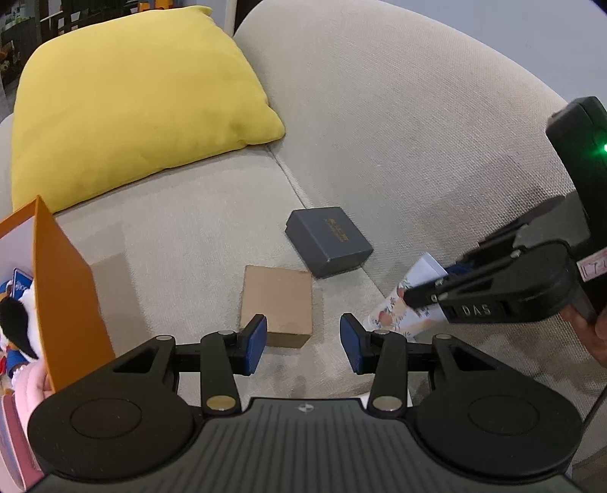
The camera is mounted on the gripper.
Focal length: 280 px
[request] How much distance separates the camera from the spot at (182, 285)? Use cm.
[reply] 29.9 centimeters
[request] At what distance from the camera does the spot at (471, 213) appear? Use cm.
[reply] 24.4 centimeters
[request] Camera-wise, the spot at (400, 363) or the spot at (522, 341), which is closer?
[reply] the spot at (400, 363)
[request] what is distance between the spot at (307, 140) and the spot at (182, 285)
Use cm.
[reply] 28.5 centimeters
